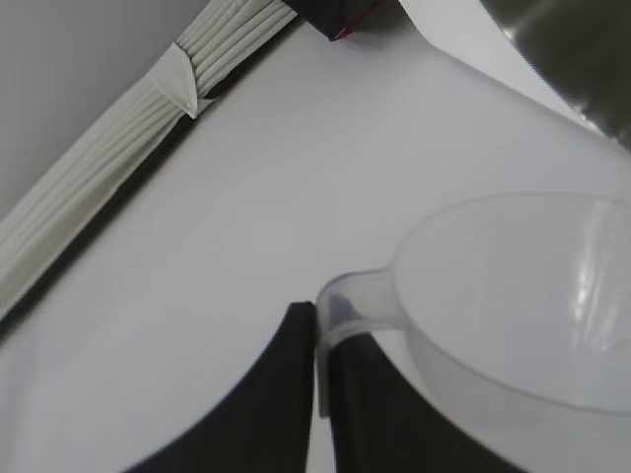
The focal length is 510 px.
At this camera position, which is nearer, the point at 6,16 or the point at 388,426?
the point at 388,426

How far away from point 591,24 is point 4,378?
1.006m

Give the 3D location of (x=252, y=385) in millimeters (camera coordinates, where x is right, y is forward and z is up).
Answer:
(-11, 85, -27)

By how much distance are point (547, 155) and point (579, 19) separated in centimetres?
35.7

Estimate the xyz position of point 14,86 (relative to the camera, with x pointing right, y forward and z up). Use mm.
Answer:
(-566, 946, 252)

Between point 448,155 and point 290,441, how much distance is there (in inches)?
22.25

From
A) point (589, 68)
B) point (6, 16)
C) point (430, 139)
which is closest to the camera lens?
point (589, 68)

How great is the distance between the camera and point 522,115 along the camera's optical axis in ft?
1.885

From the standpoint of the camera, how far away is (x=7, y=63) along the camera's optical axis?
36.29 inches

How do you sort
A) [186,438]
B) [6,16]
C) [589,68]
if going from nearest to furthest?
[186,438]
[589,68]
[6,16]

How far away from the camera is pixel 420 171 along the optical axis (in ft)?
1.997

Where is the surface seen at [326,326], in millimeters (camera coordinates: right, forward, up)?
(1, 107, -22)

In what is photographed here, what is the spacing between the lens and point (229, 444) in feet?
0.217

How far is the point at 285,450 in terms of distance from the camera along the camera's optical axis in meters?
0.065

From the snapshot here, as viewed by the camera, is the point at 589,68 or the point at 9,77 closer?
the point at 589,68

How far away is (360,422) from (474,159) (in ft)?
1.764

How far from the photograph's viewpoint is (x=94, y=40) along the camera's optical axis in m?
0.977

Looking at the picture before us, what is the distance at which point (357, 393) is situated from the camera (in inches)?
3.21

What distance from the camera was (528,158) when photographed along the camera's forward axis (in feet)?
1.755

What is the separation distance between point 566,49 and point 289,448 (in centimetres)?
19.2

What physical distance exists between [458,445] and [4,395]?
98.9 centimetres

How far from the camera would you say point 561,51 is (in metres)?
0.200

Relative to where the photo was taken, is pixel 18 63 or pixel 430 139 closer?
pixel 430 139
